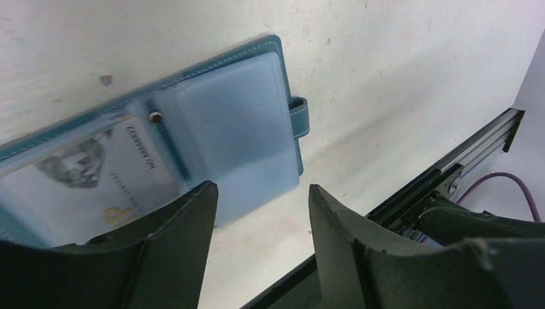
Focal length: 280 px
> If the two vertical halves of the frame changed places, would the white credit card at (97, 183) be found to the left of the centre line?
No.
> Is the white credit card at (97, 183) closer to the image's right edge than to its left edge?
No.
